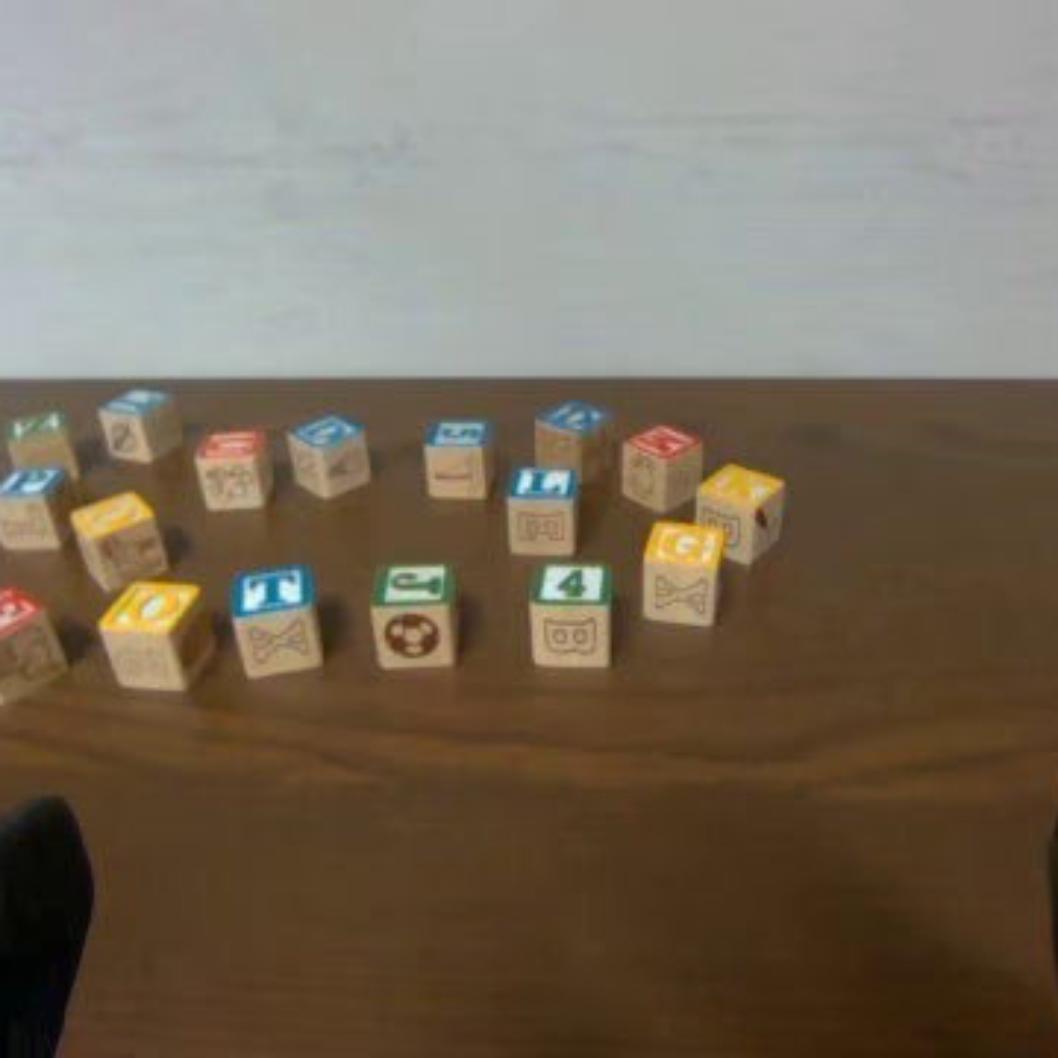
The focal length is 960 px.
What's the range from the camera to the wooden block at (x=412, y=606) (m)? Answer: 0.366 m.
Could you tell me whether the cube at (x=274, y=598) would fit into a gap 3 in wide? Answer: Yes.
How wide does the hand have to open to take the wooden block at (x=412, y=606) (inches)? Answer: 1.2 in.
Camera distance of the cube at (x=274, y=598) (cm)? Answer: 37.0 cm.
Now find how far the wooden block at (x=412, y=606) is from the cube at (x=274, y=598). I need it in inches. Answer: 2.1 in.
